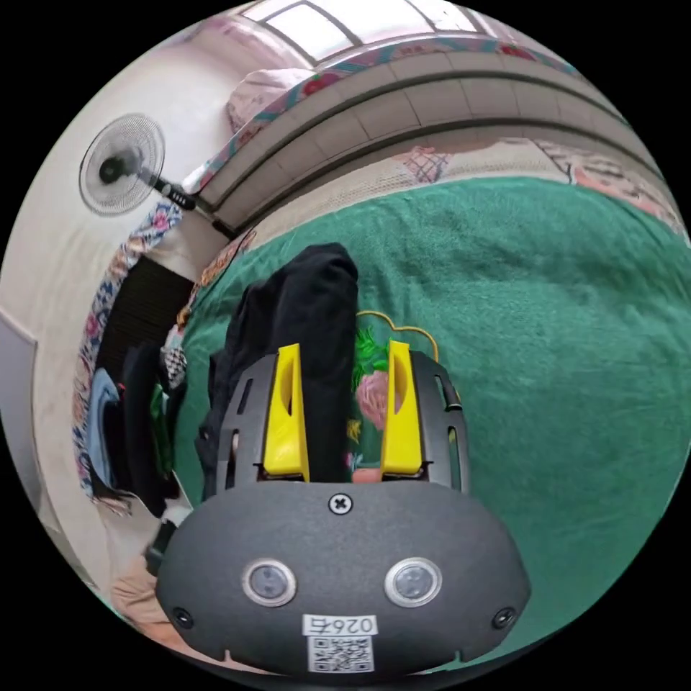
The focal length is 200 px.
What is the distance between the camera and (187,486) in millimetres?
442

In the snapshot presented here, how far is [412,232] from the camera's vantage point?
269 millimetres

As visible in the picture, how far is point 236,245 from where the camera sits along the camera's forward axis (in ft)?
2.497

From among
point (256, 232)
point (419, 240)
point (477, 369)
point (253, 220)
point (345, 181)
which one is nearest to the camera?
point (477, 369)

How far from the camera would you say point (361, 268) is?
0.302 m

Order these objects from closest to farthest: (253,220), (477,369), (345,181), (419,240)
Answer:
1. (477,369)
2. (419,240)
3. (345,181)
4. (253,220)

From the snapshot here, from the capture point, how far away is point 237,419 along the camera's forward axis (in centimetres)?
7.1

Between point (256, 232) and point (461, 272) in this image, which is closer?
point (461, 272)

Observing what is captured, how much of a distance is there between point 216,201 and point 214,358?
1416 millimetres

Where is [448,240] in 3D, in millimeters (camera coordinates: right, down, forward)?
(141, -154, 237)

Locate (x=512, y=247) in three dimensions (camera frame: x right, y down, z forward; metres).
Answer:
(0.209, -0.130, 0.184)

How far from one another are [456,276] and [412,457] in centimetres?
23.8

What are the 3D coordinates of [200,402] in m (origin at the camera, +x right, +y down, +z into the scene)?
(-0.451, 0.159, 0.514)

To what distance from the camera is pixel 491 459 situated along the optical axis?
5.73 inches

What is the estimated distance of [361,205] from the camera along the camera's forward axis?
1.169ft

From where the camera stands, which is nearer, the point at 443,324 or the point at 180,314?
the point at 443,324

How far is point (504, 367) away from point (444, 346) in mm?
70

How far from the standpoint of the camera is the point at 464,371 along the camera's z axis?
0.617 ft

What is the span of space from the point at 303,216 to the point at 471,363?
0.586m

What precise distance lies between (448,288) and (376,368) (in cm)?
13.6

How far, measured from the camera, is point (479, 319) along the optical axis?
194 millimetres

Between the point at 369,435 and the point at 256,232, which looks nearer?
the point at 369,435

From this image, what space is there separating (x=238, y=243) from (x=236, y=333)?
0.628 metres
